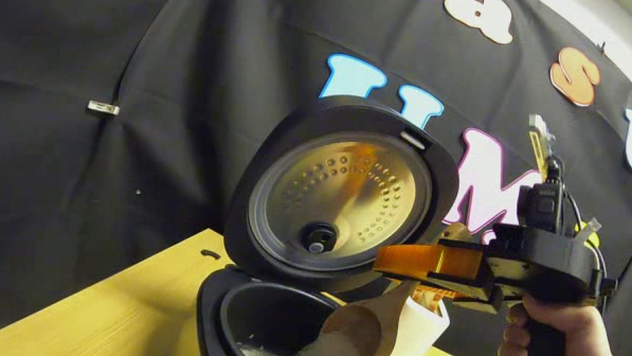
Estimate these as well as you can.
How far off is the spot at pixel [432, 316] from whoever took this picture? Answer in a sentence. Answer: The camera is 55 cm from the spot at pixel [432, 316].
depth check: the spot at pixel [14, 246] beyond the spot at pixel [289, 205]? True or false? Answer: true
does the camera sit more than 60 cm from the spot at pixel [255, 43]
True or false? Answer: true
